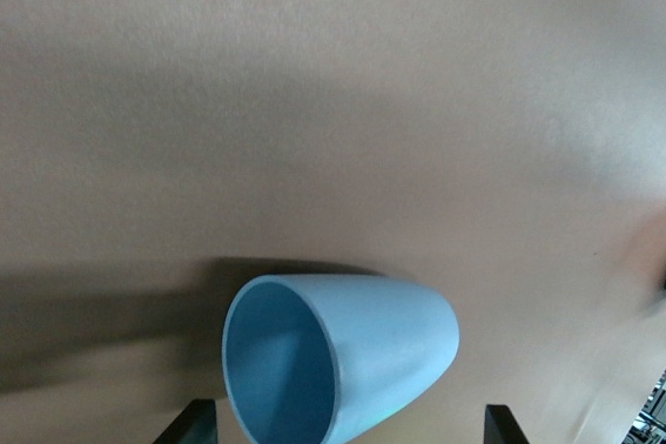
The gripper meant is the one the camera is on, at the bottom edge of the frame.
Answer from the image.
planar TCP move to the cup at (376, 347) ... right 0.9 centimetres, up 2.3 centimetres
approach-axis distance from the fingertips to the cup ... 2.6 centimetres
